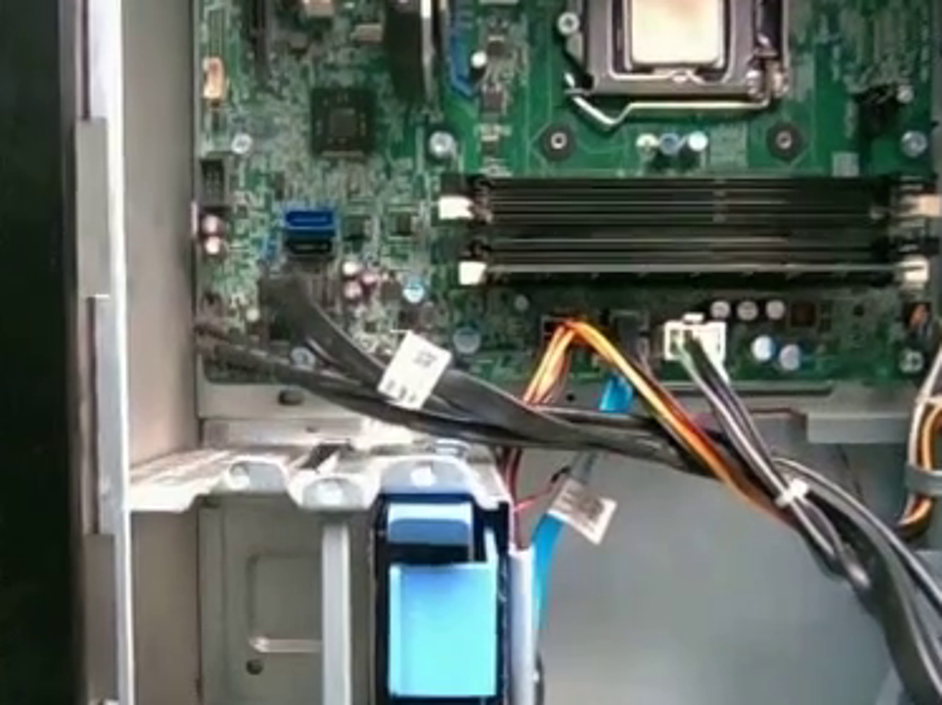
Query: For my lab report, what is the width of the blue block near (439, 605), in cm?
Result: 2
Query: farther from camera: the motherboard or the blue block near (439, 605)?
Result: motherboard
